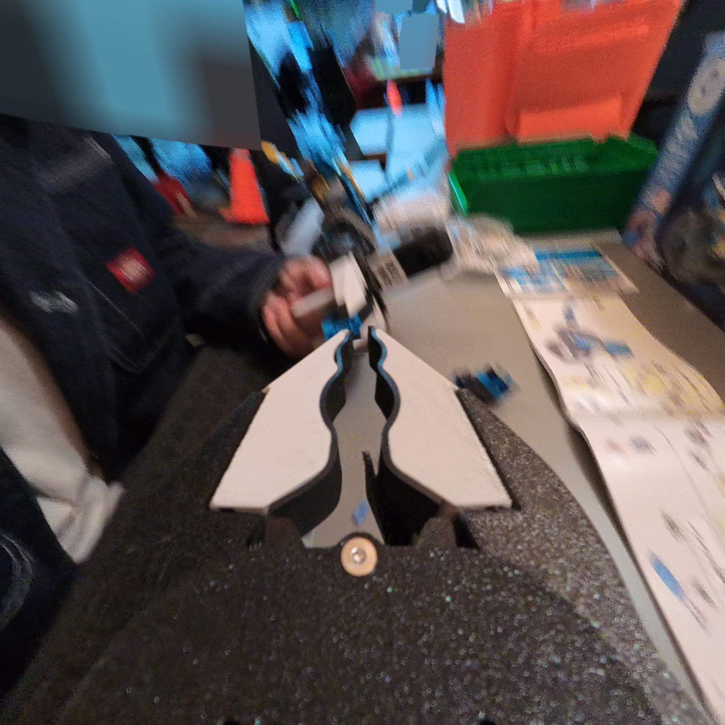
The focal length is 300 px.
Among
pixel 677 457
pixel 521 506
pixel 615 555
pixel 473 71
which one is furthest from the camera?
pixel 473 71

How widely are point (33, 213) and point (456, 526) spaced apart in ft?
1.050

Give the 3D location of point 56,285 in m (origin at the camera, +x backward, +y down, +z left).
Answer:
(-0.212, -0.054, 0.214)

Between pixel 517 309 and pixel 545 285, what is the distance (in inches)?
3.01

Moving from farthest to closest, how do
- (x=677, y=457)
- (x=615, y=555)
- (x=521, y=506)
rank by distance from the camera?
(x=677, y=457) → (x=615, y=555) → (x=521, y=506)

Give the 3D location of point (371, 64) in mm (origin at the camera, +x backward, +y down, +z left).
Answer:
(-2413, -2365, -70)

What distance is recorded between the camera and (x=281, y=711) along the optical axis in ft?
0.122

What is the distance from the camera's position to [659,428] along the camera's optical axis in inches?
9.85

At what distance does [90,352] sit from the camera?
225 millimetres

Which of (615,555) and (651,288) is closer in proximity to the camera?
(615,555)

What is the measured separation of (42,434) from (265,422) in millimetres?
275

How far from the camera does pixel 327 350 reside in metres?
0.115

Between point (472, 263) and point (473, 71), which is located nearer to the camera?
point (472, 263)

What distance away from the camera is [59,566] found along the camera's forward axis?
215 mm

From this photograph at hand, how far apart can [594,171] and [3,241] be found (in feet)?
2.125

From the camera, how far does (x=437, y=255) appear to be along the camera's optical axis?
29.2 cm

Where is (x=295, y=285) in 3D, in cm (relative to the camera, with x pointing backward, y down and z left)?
(-29.9, -7.6, 6.6)

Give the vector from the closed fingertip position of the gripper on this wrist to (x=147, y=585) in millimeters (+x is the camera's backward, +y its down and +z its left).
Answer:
(101, 53, 36)

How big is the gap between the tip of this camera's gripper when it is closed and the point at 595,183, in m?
0.524

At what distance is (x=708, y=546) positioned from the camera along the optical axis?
201 millimetres

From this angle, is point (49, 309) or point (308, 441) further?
point (49, 309)

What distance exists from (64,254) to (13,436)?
14.0 cm

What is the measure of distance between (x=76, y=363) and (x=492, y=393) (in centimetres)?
33.4

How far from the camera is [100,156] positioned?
0.900ft

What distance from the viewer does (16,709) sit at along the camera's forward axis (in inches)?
6.22

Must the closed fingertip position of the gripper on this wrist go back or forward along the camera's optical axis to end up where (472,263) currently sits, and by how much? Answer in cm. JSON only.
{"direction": "forward", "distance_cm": 27.5}

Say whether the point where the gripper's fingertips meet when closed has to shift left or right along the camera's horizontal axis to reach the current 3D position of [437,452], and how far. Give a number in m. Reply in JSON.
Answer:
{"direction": "right", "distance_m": 0.019}
